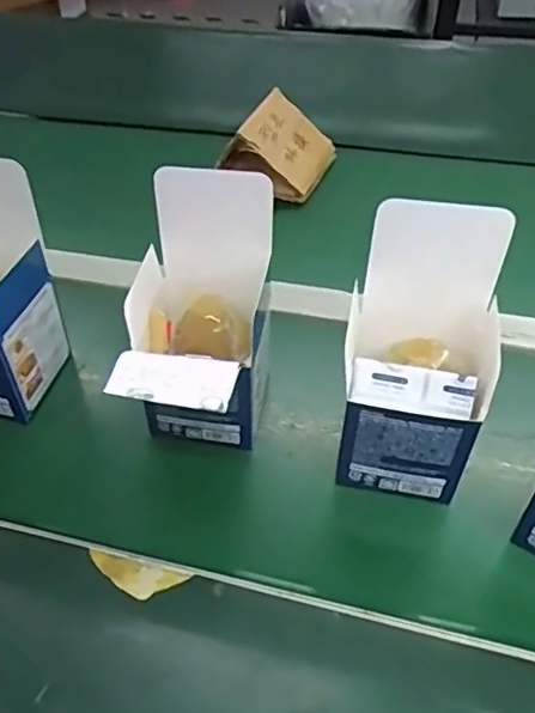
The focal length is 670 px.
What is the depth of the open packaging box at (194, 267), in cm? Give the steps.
Edges: (217, 169), (176, 437)
True size ≈ 18.5 cm
Size in the image = √((217 − 176)² + (437 − 169)²) = 271 px
Distance = focal length × true size / size in the image = 670 × 18.5 / 271 = 45.7 cm
